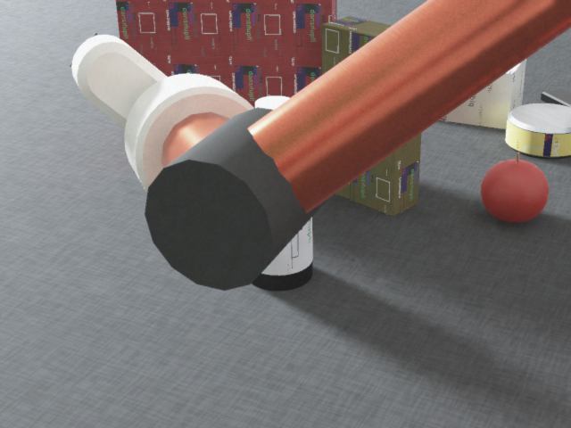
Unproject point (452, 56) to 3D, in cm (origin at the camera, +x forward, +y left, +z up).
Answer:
(35.0, -6.5, 6.1)

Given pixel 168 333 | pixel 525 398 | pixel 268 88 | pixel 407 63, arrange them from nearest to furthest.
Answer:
1. pixel 407 63
2. pixel 525 398
3. pixel 168 333
4. pixel 268 88

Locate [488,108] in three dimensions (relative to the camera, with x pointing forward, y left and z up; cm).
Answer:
(103.6, -23.2, 12.1)

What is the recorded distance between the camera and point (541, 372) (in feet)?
2.076

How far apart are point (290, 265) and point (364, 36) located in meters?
0.221

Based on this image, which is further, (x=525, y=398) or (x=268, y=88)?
(x=268, y=88)

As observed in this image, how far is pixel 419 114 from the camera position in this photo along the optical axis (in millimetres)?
356

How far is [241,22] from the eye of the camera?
864 mm

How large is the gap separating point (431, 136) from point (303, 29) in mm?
239

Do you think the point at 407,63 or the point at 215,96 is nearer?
the point at 407,63

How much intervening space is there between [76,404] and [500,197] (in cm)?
41.1

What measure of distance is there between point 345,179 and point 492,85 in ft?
2.309

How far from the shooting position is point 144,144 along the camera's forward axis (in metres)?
0.427

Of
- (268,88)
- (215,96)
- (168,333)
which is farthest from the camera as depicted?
(268,88)

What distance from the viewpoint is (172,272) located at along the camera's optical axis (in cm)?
76.7

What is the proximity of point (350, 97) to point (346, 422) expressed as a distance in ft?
0.983

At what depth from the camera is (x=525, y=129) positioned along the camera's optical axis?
95.6 cm

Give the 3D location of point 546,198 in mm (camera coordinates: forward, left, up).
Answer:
(815, -235, 14)

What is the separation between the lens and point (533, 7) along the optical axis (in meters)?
0.349

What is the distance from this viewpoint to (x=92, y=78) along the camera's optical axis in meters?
0.456

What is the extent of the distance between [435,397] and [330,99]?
319 millimetres

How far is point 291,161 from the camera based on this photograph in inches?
13.84

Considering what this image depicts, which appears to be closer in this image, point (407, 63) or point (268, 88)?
point (407, 63)
